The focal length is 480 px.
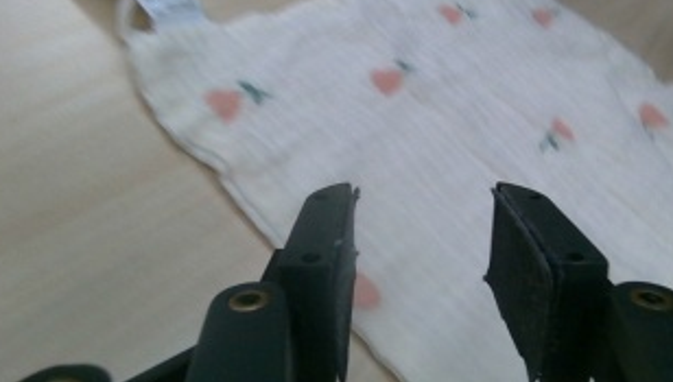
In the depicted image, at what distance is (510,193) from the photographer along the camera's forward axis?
0.090 m

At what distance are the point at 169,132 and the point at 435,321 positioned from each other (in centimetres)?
12.4

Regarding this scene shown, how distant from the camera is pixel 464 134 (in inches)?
8.86

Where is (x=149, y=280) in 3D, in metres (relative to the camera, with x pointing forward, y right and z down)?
(0.156, -0.059, 0.029)

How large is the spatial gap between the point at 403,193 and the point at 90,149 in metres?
0.119

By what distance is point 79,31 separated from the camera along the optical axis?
211 millimetres

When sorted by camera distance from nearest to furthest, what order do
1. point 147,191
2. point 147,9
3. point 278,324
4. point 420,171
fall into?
point 278,324
point 147,191
point 420,171
point 147,9

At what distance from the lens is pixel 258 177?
187 mm

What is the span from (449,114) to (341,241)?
166 millimetres

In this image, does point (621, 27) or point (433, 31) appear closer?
point (433, 31)

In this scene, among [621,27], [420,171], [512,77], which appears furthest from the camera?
[621,27]

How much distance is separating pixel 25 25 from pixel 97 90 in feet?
0.152

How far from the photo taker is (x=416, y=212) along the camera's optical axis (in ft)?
0.630

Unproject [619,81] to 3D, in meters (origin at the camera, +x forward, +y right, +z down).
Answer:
(0.283, 0.178, -0.069)

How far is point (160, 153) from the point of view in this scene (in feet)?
0.604

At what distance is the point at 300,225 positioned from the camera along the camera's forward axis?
85 mm

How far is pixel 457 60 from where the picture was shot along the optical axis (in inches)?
10.12

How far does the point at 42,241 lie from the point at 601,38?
33.5 cm

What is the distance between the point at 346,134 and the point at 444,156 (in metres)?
0.046

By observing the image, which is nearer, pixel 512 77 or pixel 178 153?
pixel 178 153

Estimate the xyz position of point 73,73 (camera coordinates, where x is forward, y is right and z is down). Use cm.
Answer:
(19.8, -10.4, -4.7)

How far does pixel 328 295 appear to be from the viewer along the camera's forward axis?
0.237ft

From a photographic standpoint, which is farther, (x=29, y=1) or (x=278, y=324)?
(x=29, y=1)
